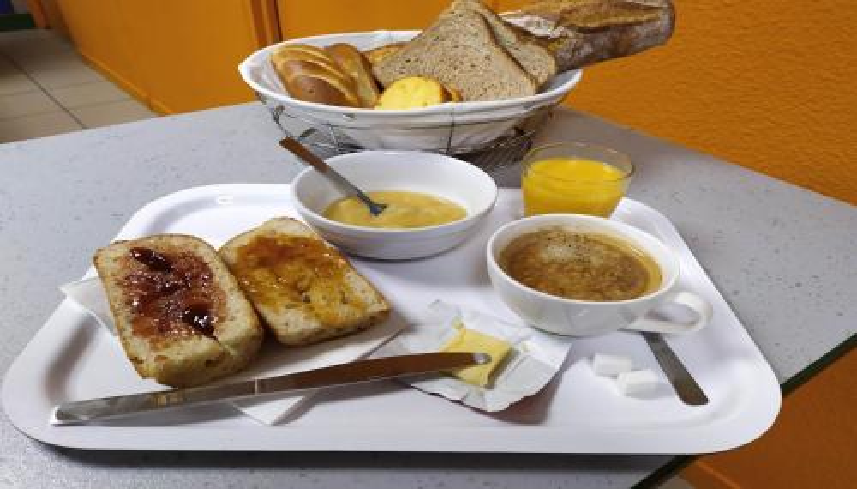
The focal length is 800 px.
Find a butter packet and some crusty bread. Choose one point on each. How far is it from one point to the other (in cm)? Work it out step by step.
Butter packet: at (509, 371), depth ≈ 37.3 cm
Crusty bread: at (177, 309), depth ≈ 38.8 cm
Offset across the image ≈ 16.3 cm
Depth offset = 38.8 - 37.3 = 1.5 cm
Distance = √(offset across the image² + depth offset²) = √(16.3² + 1.5²) = 16.4 cm
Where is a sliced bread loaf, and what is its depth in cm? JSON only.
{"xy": [302, 283], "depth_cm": 41.6}
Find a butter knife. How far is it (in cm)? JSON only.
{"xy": [268, 385], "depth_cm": 35.8}
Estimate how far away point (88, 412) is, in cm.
34.5
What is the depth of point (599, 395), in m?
0.370
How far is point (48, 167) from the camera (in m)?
0.589
